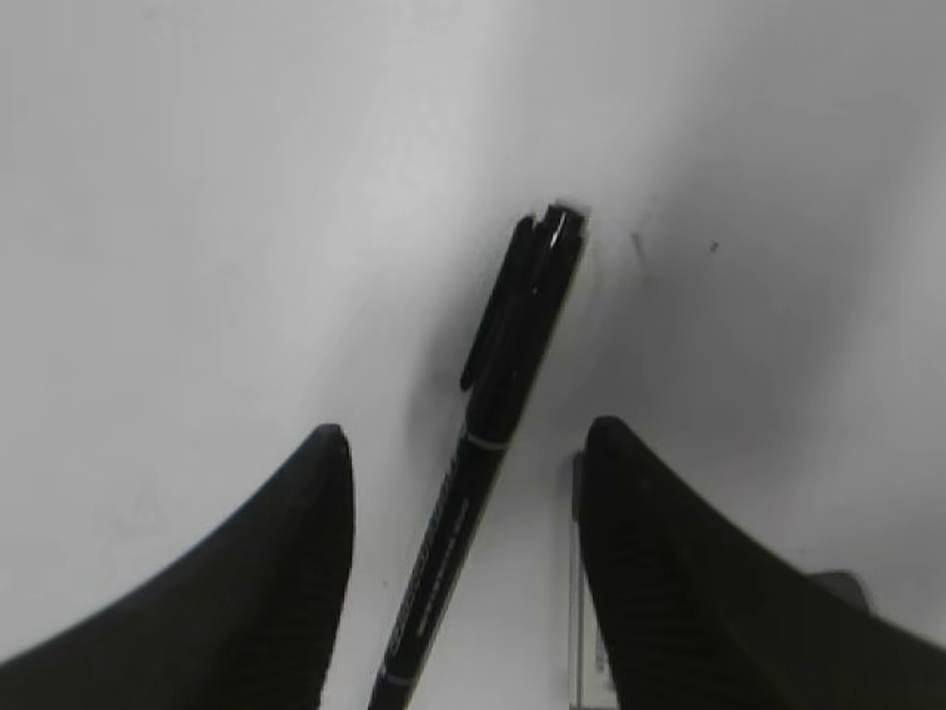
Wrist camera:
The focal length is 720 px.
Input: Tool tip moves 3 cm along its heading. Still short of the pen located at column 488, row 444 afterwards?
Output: Nope.
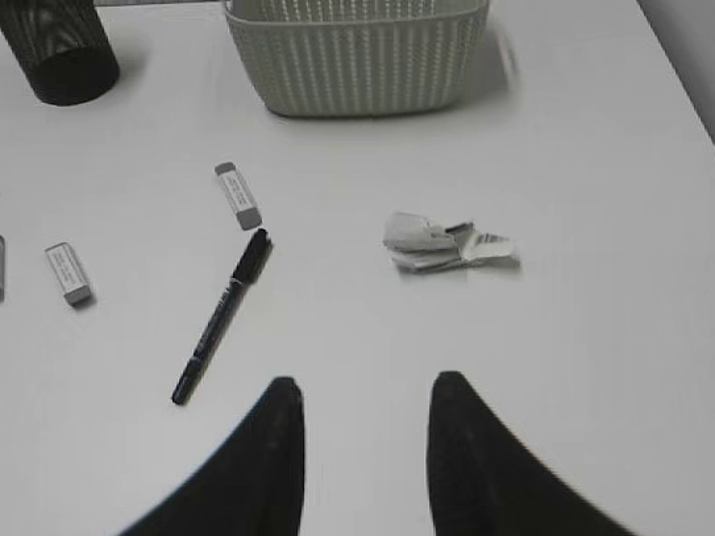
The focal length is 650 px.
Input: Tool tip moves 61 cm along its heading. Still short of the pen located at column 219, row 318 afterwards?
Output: Nope.
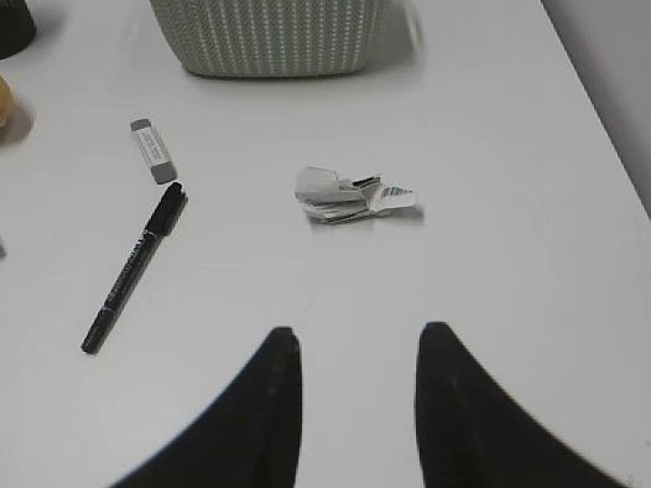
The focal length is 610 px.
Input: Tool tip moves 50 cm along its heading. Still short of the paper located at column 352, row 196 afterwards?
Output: Nope.
